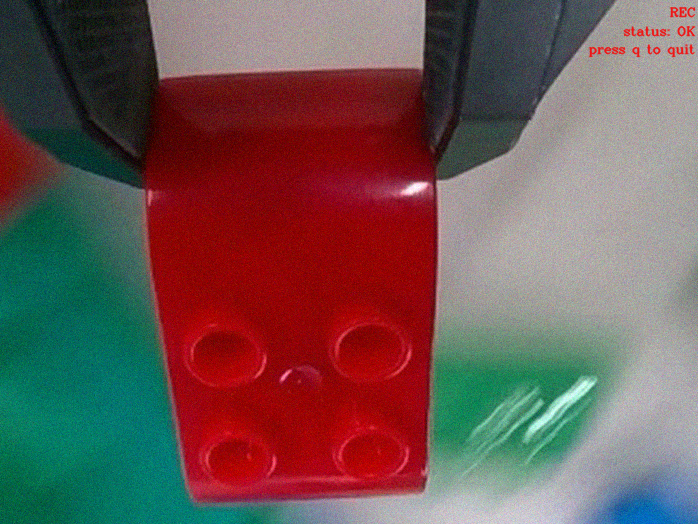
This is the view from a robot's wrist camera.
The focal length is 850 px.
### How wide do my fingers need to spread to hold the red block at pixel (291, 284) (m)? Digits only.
0.03

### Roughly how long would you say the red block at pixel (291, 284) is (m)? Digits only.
0.05

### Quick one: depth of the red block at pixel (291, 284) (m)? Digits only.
0.10

